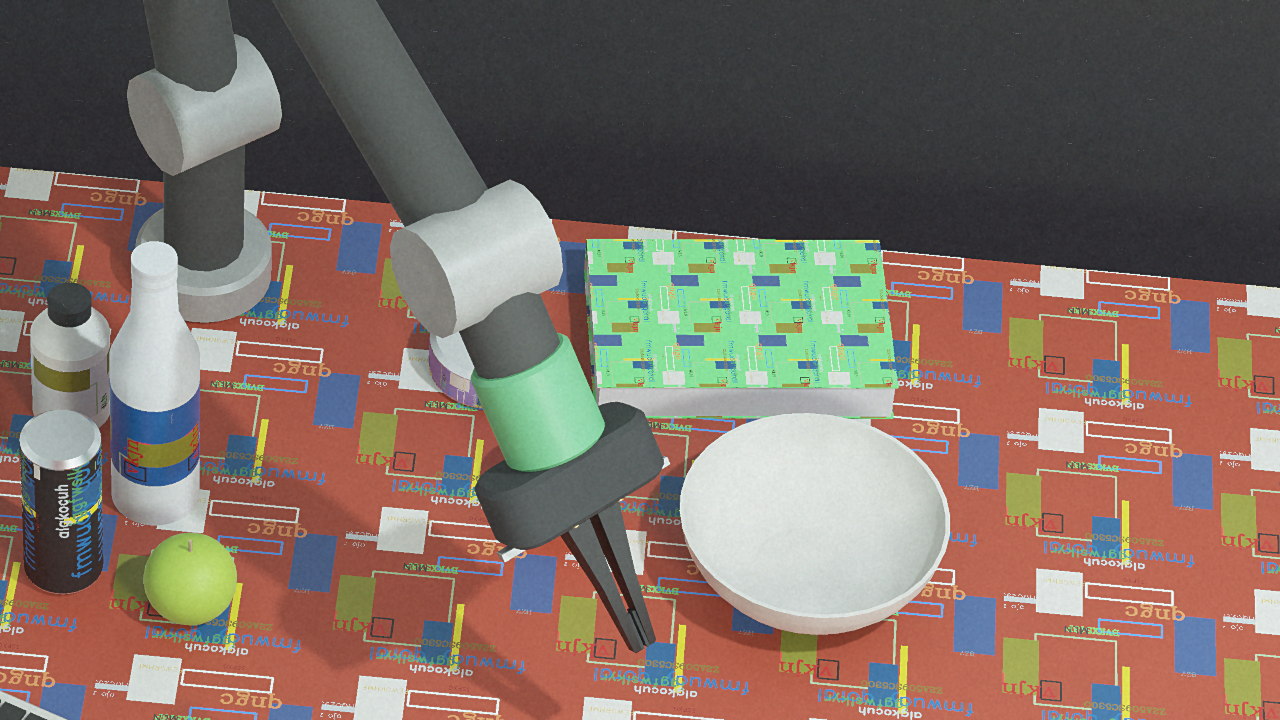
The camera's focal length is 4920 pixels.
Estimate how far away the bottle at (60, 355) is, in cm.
334.3
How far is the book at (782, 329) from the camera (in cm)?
348.6
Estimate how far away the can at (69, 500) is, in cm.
323.8
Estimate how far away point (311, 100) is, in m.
3.777
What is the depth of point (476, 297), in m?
3.011
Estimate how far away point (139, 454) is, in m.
3.302
